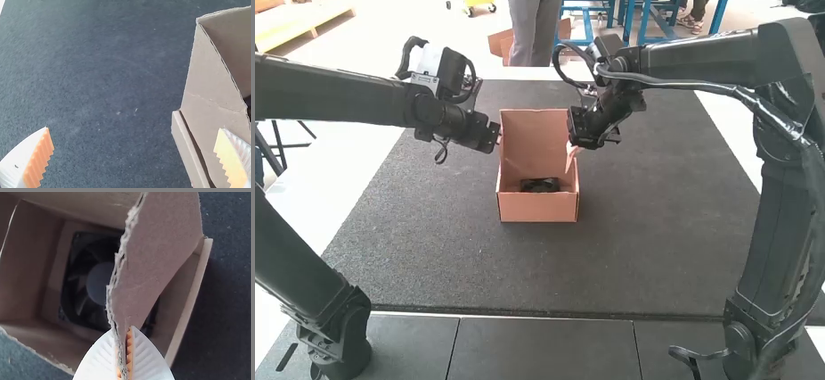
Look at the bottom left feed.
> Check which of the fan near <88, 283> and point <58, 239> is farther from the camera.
Probably point <58, 239>.
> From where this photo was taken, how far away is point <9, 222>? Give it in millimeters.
211 mm from the camera.
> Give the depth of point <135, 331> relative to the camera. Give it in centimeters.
Maybe 13.3 cm.
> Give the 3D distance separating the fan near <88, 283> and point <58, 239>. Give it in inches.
About 3.2 in apart.
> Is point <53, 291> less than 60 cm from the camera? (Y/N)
Y.
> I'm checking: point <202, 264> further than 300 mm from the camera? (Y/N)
N.
